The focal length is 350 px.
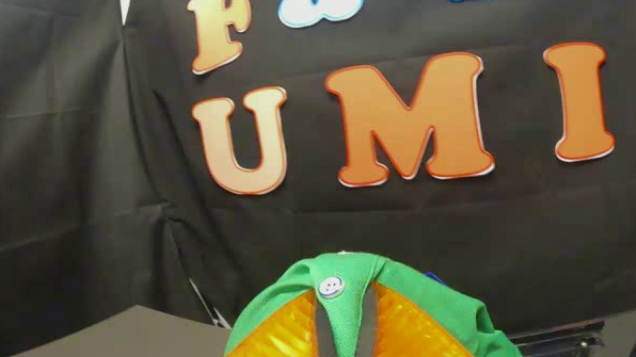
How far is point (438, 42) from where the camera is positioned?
0.78m

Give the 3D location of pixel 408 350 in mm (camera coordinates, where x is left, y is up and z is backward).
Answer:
(-26, -61, -92)

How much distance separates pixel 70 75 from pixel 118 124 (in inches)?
11.06

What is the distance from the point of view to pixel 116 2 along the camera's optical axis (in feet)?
3.57

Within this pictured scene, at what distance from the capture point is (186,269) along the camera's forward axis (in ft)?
4.22

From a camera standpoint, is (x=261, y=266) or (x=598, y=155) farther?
(x=261, y=266)

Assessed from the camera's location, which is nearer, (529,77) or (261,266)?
(529,77)

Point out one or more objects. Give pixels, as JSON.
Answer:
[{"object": "green garment", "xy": [429, 297]}]

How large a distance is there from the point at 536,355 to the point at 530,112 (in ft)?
2.08

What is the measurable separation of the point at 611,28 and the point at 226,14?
1.18 meters

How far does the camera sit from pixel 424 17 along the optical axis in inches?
30.97

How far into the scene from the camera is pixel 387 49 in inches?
33.05

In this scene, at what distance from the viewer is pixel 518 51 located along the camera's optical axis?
0.70 m

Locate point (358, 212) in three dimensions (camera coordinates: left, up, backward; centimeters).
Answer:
(-10.7, -10.8, -94.4)

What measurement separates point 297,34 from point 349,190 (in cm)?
53.8

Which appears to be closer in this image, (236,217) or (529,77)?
(529,77)

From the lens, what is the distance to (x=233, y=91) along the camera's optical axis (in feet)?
3.44

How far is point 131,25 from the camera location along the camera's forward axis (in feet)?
3.74
